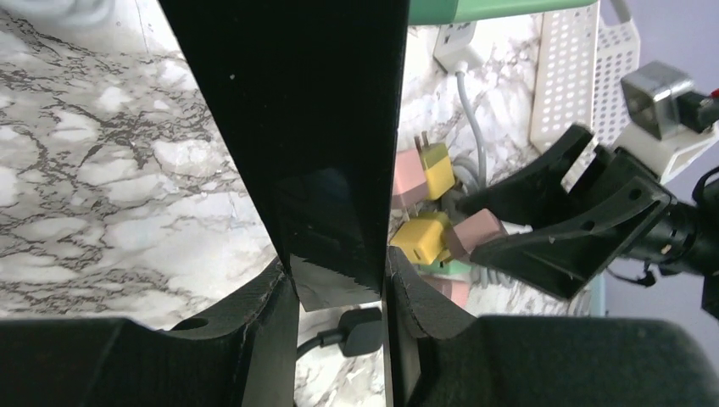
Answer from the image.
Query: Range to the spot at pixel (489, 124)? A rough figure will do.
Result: Roughly 46 centimeters.
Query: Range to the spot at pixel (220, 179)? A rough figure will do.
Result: Roughly 24 centimeters.
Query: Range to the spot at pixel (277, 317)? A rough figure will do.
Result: Roughly 9 centimeters.
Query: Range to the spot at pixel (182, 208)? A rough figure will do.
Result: Roughly 22 centimeters.
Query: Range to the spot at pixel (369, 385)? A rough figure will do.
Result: Roughly 32 centimeters.
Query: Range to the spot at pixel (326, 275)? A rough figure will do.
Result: Roughly 12 centimeters.
